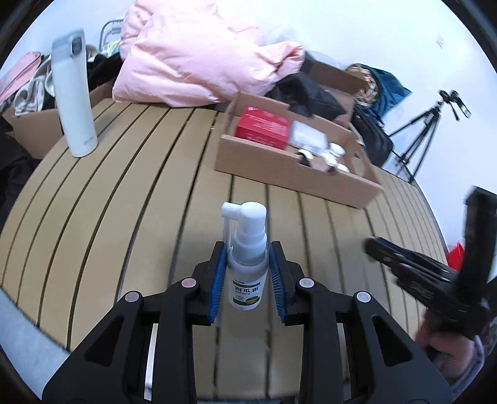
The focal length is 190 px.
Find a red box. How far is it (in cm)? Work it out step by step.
Position in the image: (266, 128)
Opposite edges: (239, 120), (288, 134)
Size in pixels = sqrt((288 - 239)^2 + (134 - 120)^2) = 51 px
Physical size ≈ 10.0 cm
Depth = focal length * physical size / size in pixels = 190 * 10.0 / 51 = 37.3 cm
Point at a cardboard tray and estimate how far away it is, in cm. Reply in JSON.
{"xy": [240, 157], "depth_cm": 27.3}
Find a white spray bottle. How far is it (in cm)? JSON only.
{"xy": [247, 254], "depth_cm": 9.8}
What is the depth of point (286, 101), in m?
0.454
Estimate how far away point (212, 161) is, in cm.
31.4
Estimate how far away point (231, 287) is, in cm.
11.6
